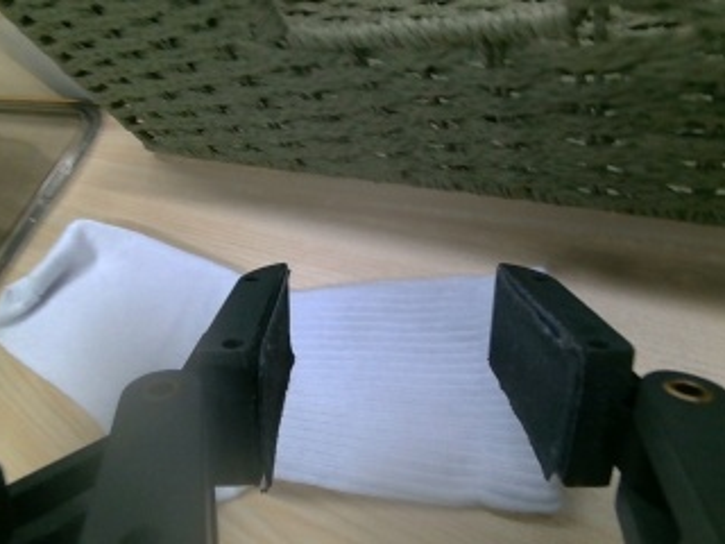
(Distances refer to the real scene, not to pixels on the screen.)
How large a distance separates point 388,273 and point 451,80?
0.236 feet

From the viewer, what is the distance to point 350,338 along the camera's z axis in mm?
171

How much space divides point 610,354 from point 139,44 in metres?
0.194

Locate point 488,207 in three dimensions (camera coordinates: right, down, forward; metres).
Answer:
(0.045, -0.023, 0.178)

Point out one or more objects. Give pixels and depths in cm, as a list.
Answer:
- sock [130,307]: 22.6 cm

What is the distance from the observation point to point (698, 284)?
0.141 metres

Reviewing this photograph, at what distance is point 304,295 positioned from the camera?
0.623ft

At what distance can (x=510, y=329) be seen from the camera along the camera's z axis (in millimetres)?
96

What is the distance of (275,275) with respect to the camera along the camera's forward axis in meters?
0.100

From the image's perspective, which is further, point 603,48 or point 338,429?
point 338,429

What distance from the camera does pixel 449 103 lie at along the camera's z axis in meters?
0.146

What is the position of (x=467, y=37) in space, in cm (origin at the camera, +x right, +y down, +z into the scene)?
(2.6, -5.8, 12.3)

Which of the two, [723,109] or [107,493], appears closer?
[107,493]

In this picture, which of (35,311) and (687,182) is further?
(35,311)

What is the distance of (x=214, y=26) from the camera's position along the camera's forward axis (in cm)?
15.9

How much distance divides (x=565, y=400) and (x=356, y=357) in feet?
0.319

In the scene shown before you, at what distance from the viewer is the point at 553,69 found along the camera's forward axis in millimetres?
120

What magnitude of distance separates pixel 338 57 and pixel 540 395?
11.4 cm
